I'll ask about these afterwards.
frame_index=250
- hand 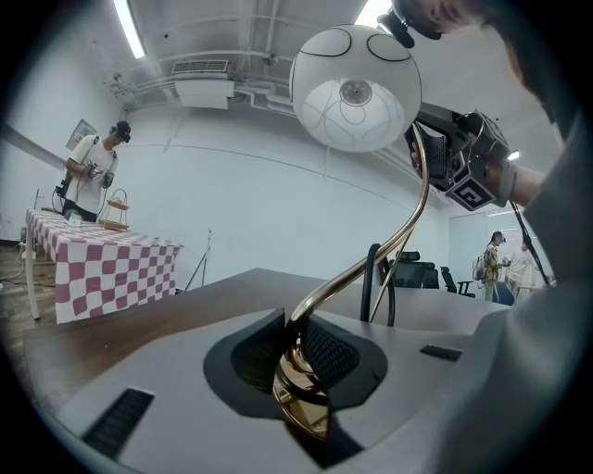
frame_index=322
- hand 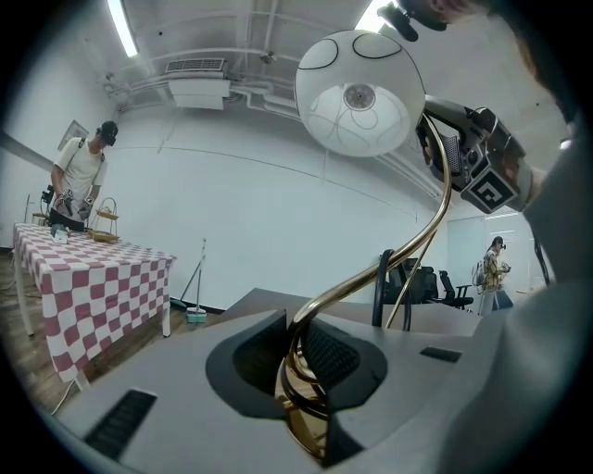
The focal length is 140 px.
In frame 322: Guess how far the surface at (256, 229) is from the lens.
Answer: about 5.6 ft
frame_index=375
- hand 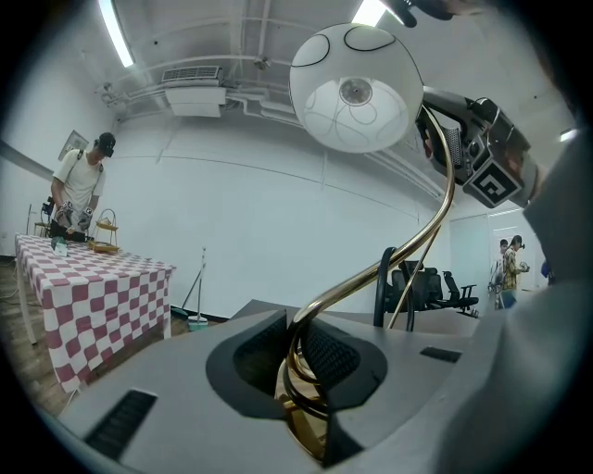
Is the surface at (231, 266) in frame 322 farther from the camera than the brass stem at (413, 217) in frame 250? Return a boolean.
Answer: true
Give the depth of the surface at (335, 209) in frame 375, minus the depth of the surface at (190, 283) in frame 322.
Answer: 1.9 ft
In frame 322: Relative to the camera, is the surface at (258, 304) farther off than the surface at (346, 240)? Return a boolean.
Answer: false
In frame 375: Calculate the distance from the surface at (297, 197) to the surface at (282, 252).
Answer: about 2.6 ft
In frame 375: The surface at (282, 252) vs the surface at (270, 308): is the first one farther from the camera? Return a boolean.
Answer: true
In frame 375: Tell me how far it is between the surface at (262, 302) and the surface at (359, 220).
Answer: about 6.5 ft
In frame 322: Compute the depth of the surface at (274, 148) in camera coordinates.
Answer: about 6.0 ft
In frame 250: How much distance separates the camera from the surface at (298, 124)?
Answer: about 6.6 ft
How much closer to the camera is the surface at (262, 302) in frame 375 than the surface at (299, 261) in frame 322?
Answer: 4.0 ft
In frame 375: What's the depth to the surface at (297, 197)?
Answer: about 6.2 ft
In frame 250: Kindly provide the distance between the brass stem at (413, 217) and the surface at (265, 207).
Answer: about 6.0 ft
